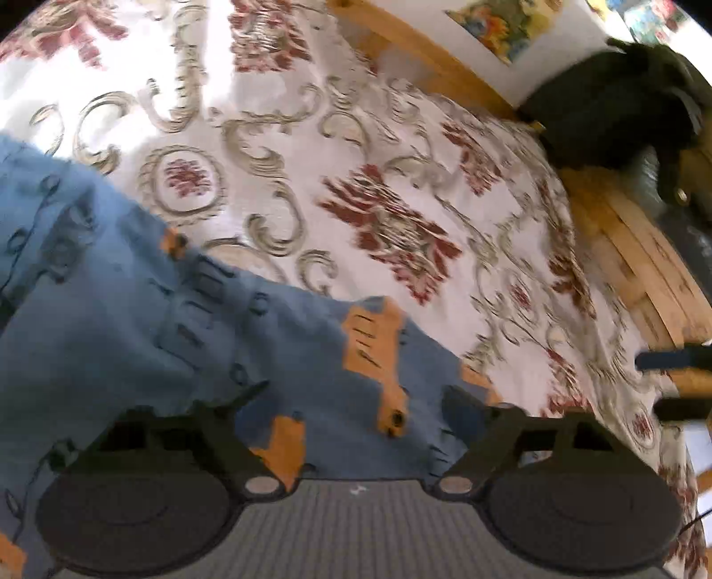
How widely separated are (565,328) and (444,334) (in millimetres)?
277

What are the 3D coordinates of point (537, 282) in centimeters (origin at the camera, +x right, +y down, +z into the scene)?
(26.6, -4.0, 44.4)

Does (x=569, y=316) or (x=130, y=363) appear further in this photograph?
(x=569, y=316)

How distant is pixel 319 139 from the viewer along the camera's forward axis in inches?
13.04

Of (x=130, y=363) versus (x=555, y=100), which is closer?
(x=130, y=363)

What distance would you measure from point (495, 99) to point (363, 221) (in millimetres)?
669

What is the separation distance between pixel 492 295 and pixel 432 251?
0.094 meters

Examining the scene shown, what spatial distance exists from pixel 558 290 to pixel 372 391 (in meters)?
0.434

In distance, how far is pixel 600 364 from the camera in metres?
0.401

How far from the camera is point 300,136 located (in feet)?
1.033

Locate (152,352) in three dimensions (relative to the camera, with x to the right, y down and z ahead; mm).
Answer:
(-87, 18, 118)

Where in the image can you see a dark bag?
(619, 112)

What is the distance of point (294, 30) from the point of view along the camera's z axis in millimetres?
322

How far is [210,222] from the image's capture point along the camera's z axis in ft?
0.607

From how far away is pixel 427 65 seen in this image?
57.7cm

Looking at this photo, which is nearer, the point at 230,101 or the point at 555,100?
the point at 230,101

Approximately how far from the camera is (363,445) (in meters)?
0.157

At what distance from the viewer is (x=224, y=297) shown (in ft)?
0.493
